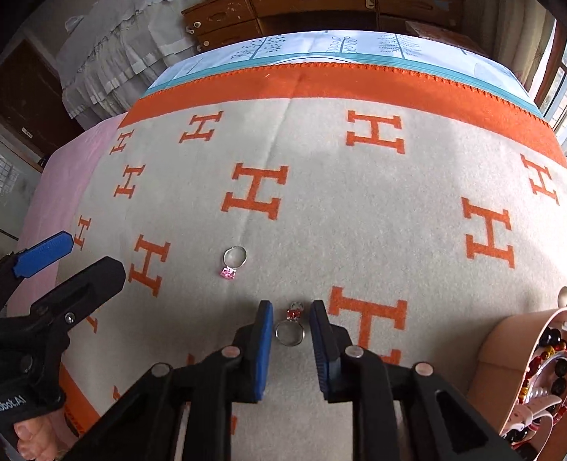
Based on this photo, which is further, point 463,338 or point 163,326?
point 163,326

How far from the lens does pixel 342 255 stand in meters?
0.14

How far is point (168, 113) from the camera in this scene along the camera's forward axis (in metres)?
0.26

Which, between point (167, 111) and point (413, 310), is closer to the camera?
point (413, 310)

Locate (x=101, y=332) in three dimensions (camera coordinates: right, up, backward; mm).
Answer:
(-184, -97, -163)

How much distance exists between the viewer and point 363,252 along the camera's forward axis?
0.13 metres

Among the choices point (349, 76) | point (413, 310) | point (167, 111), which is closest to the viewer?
point (413, 310)

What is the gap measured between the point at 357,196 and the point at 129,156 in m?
0.29

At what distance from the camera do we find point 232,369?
0.225 ft

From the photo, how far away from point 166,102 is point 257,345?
353 millimetres

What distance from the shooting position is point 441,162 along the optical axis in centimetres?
14.1

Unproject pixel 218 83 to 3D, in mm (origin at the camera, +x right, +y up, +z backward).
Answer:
(-86, 196, -256)

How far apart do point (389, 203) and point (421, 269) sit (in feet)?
0.16

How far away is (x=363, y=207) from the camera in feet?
0.47

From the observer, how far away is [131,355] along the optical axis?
146mm

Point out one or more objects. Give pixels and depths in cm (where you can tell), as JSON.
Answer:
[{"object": "pink square stone", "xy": [232, 264], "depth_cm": 15.1}, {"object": "red charm", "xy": [290, 329], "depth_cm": 12.6}, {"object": "pink jewelry box", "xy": [518, 369]}]

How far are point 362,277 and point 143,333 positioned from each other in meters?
0.17

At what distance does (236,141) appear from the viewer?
7.73 inches
